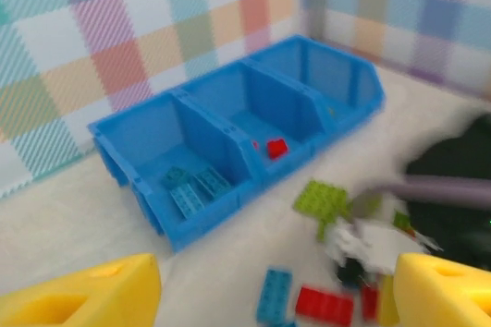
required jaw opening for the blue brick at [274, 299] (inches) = 1.3
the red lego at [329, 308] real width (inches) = 1.3
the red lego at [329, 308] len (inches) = 2.5
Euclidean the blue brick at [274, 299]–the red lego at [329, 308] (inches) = 2.5
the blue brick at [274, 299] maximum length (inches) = 2.5
